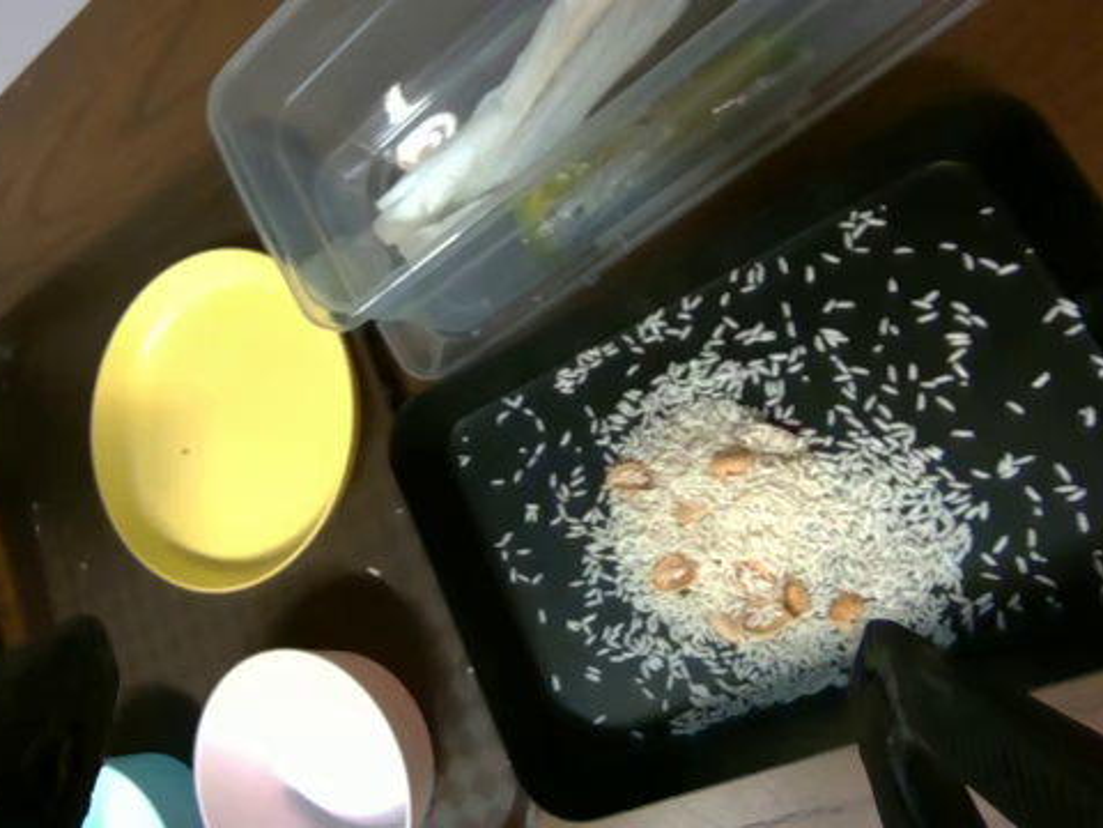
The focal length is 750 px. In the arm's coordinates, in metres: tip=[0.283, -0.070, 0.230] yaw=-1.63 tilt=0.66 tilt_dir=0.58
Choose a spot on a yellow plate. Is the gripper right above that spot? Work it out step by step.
Yellow plate: at (221, 399)
Where the gripper would land: (713, 542)
Offset right in the image ≈ -0.266 m
Offset up in the image ≈ 0.067 m
Image right, in the arm's axes = (cos(yaw), sin(yaw)) = (cos(-1.63), sin(-1.63)) = (-0.059, -0.998)
Image up, in the arm's axes = (-sin(yaw), cos(yaw)) = (0.998, -0.059)
Move = offset right * image right + offset up * image up = -0.266 * (-0.059, -0.998) + 0.067 * (0.998, -0.059) = (0.083, 0.262) m
Goal = tip + move = (0.283, -0.070) + (0.083, 0.262) = (0.366, 0.192) m
Length of the move = sqrt(0.083^2 + 0.262^2) = 0.275 m
Lined up (within 0.02 m)? 0.275 >= 0.02, so no
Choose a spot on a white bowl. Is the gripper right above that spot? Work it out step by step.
White bowl: at (313, 755)
Where the gripper would land: (713, 542)
Offset right in the image ≈ -0.198 m
Offset up in the image ≈ -0.117 m
Image right, in the arm's axes = (cos(yaw), sin(yaw)) = (cos(-1.63), sin(-1.63)) = (-0.059, -0.998)
Image up, in the arm's axes = (-sin(yaw), cos(yaw)) = (0.998, -0.059)
Move = offset right * image right + offset up * image up = -0.198 * (-0.059, -0.998) + (-0.117) * (0.998, -0.059) = (-0.105, 0.205) m
Goal = tip + move = (0.283, -0.070) + (-0.105, 0.205) = (0.178, 0.135) m
Length of the move = sqrt((-0.105)^2 + 0.205^2) = 0.230 m
Lined up (within 0.02 m)? 0.230 >= 0.02, so no
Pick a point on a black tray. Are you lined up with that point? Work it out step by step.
Black tray: at (973, 159)
Where the gripper would land: (713, 542)
Offset right in the image ≈ 0.095 m
Offset up in the image ≈ 0.144 m
Image right, in the arm's axes = (cos(yaw), sin(yaw)) = (cos(-1.63), sin(-1.63)) = (-0.059, -0.998)
Image up, in the arm's axes = (-sin(yaw), cos(yaw)) = (0.998, -0.059)
Move = offset right * image right + offset up * image up = 0.095 * (-0.059, -0.998) + 0.144 * (0.998, -0.059) = (0.138, -0.103) m
Goal = tip + move = (0.283, -0.070) + (0.138, -0.103) = (0.421, -0.173) m
Length of the move = sqrt(0.138^2 + (-0.103)^2) = 0.172 m
Lined up (within 0.02 m)? 0.172 >= 0.02, so no
